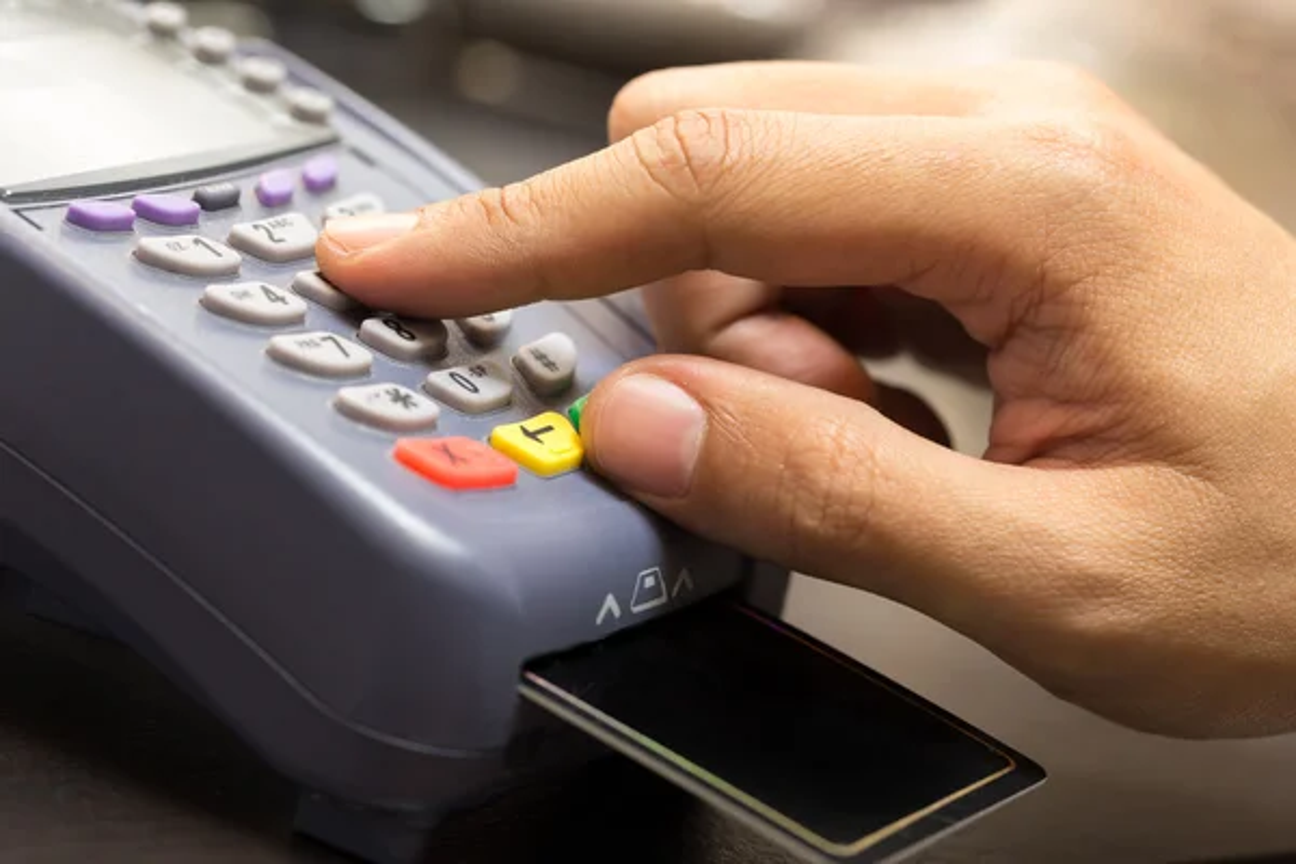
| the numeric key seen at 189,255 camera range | 328mm |
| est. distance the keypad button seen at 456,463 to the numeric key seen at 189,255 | 49mm |
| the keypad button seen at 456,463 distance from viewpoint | 310mm |
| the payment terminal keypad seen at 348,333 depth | 335mm |
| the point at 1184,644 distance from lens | 332mm |
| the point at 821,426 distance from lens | 324mm |
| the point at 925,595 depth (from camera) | 323mm |
